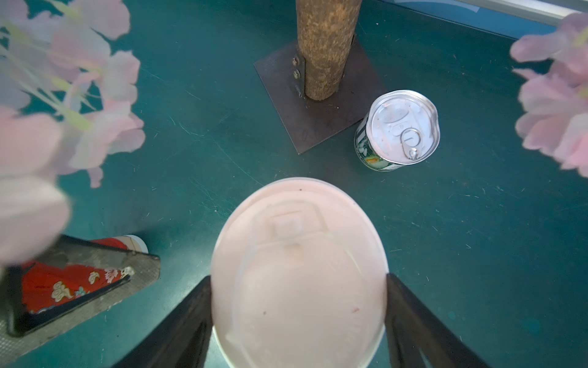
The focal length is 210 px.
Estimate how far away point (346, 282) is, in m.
0.088
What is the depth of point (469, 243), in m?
0.254
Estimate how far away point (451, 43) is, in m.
0.286
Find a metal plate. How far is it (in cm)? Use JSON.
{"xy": [313, 120], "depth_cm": 28.6}
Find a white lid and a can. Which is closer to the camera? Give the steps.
White lid: at (299, 270), depth: about 8.9 cm
Can: at (397, 137), depth: about 21.7 cm
Depths: 8.9 < 21.7
Closer to the camera: white lid
